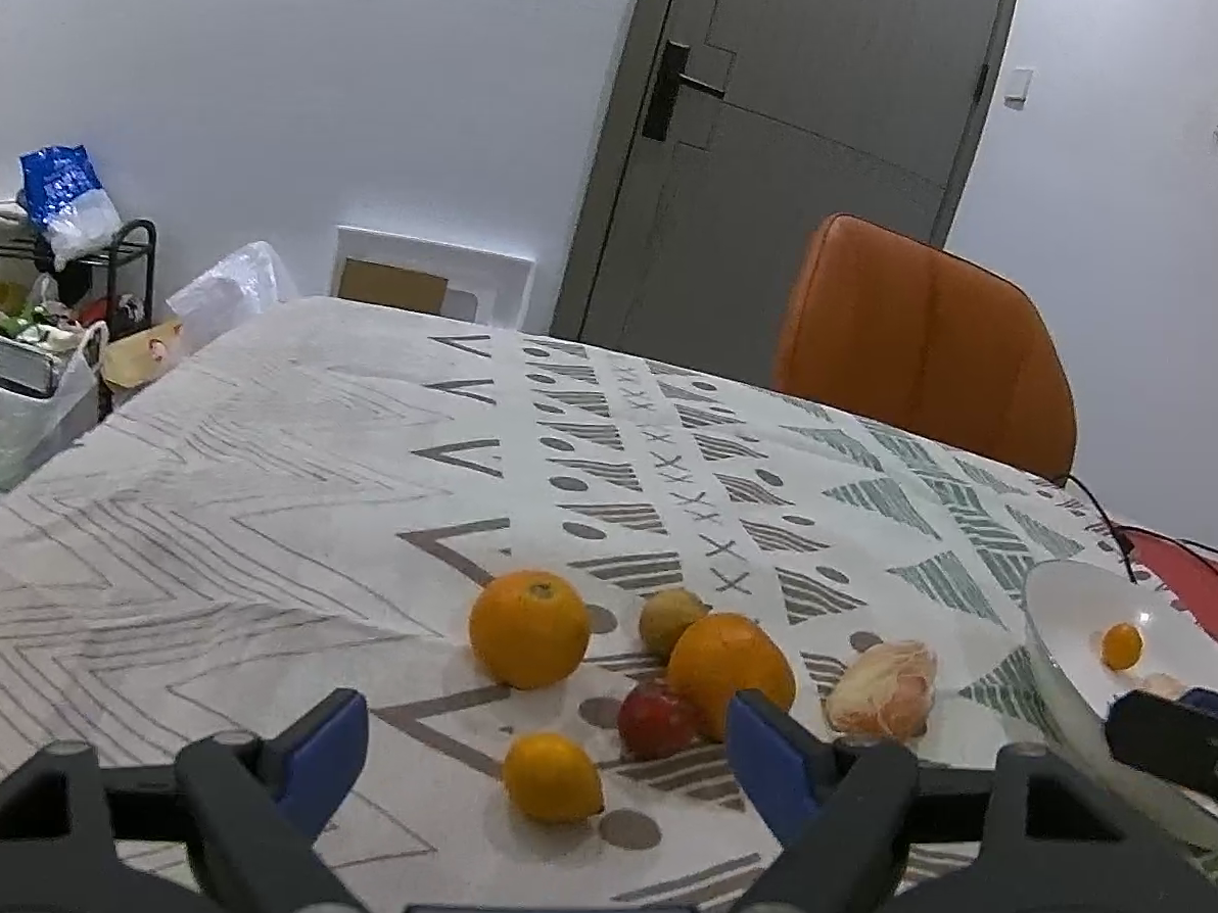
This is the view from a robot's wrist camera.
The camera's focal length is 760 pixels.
1. In a vertically flipped version of this photo, is the rack seen at (38, 300) on the right or left?
left
2. Counting pixel columns from the left edge, does the rack seen at (38, 300) come before the middle column?
yes
